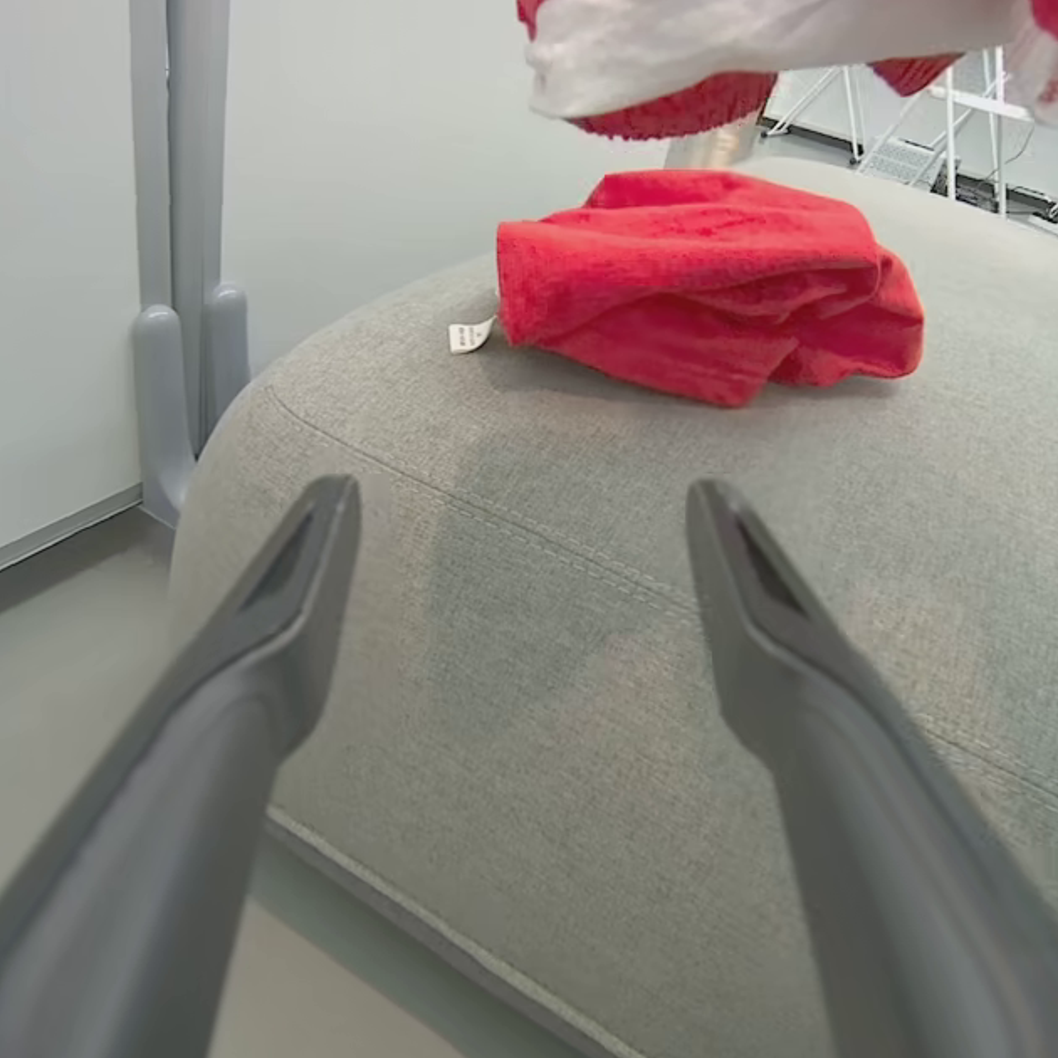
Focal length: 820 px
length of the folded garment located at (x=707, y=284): 20 centimeters
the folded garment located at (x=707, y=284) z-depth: 34 centimeters
